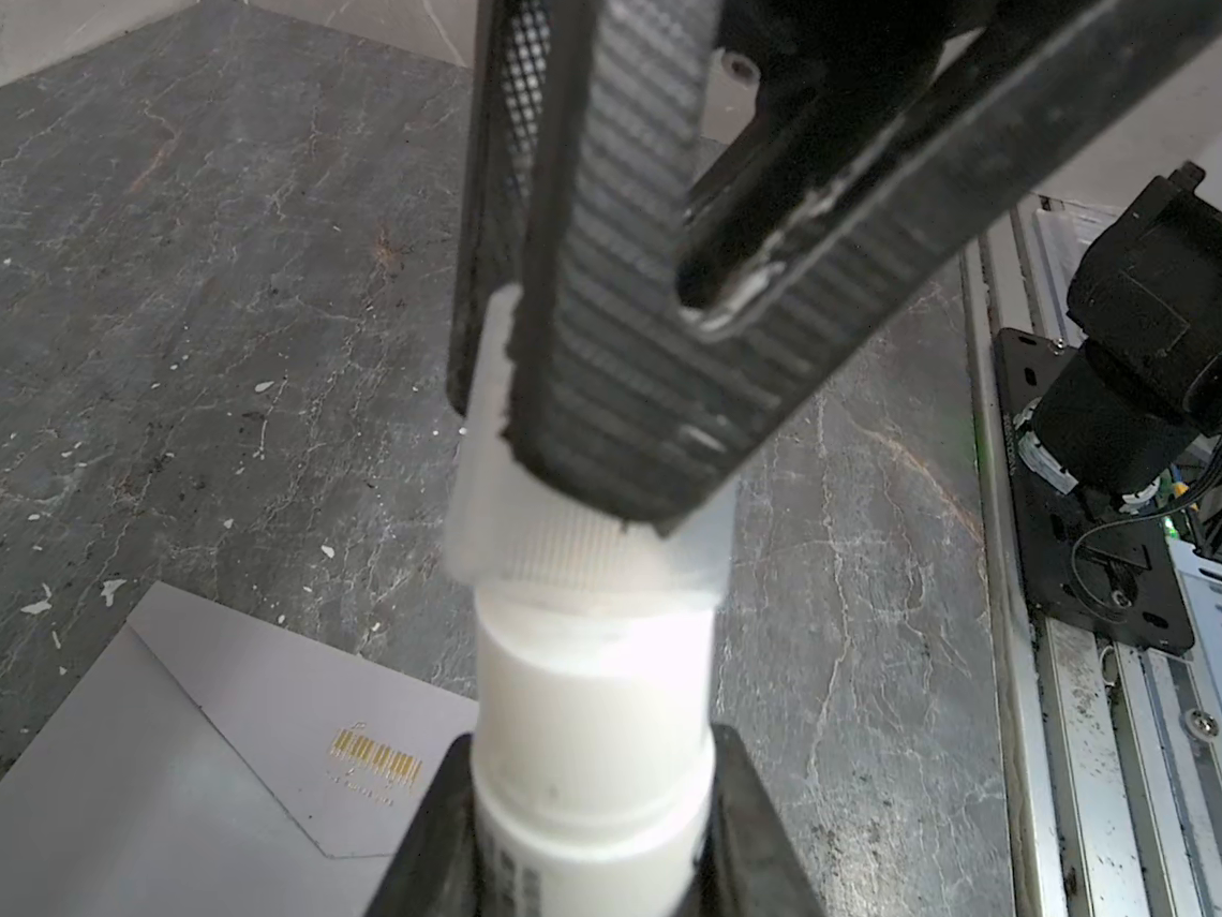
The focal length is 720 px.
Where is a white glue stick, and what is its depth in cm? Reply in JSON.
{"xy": [571, 729], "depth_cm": 6.2}
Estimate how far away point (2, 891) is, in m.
0.215
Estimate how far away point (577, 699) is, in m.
0.061
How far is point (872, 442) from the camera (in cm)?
39.4
